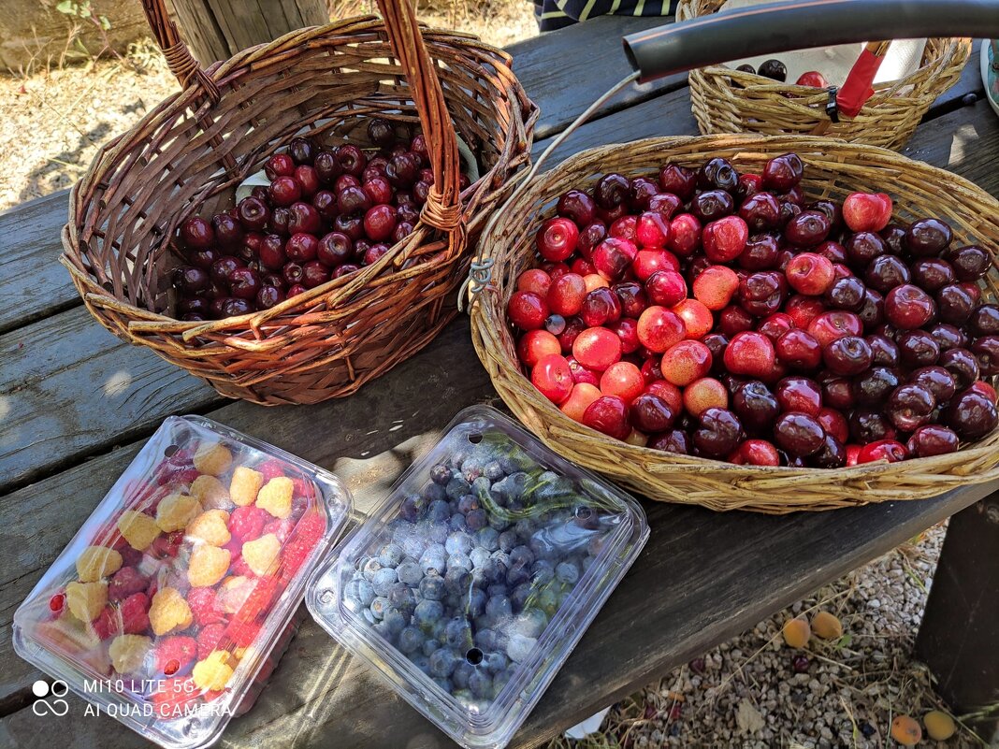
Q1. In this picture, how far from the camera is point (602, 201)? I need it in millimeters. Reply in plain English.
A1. The depth is 599 millimetres.

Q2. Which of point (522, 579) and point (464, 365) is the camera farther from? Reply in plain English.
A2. Point (464, 365) is the more distant one.

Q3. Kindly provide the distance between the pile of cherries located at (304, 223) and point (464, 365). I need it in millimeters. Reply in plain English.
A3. It's about 148 millimetres.

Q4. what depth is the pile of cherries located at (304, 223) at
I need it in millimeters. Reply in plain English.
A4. It's roughly 628 millimetres from the lens.

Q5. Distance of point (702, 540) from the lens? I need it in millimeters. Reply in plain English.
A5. Estimated at 521 millimetres.

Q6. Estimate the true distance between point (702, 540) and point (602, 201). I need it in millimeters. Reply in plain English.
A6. roughly 223 millimetres

